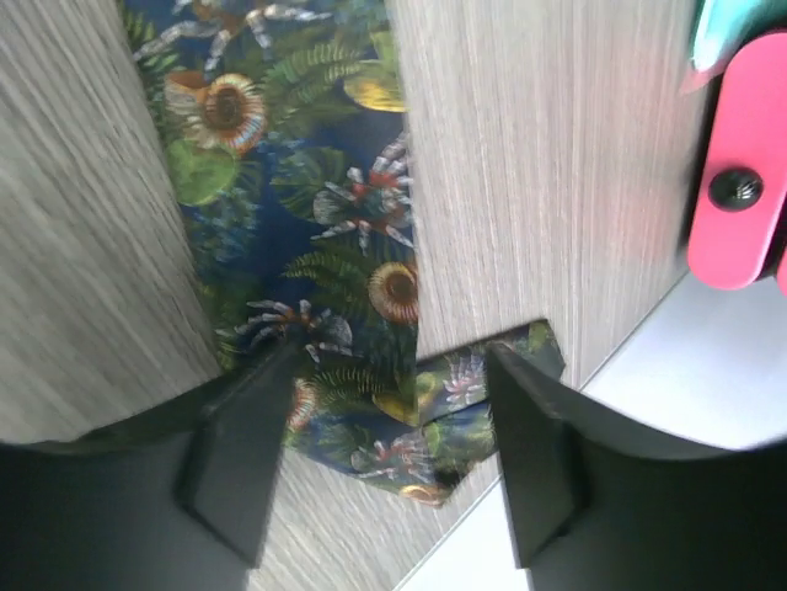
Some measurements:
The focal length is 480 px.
Question: What left-right shift would put the TCP in line with the dark floral-print necktie?
A) 1.0 inches left B) 1.0 inches right
Answer: A

Question: How far ahead along the tool axis is the dark floral-print necktie from the TCP?
A) 1.2 inches B) 2.3 inches
Answer: A

